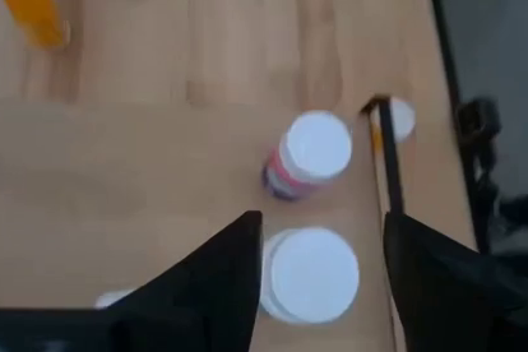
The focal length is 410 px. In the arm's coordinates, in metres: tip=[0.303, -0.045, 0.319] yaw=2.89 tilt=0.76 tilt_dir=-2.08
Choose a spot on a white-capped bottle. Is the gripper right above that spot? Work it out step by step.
White-capped bottle: pixel (313, 273)
Spot straight below the gripper: (269, 274)
Offset right in the picture ≈ 0.022 m
Offset up in the picture ≈ 0.000 m
Picture right, in the arm's axes = (cos(yaw), sin(yaw)) = (cos(2.89), sin(2.89)) = (-0.969, 0.249)
Picture up, in the arm's axes = (-sin(yaw), cos(yaw)) = (-0.249, -0.969)
Move = offset right × picture right + offset up × picture up = 0.022 × (-0.969, 0.249) + 0.000 × (-0.249, -0.969) = (-0.021, 0.005) m
Goal = tip + move = (0.303, -0.045) + (-0.021, 0.005) = (0.282, -0.040) m
Length of the move = √((-0.021)² + 0.005²) = 0.022 m
Lined up (within 0.02 m)? 0.022 ≥ 0.02, so no
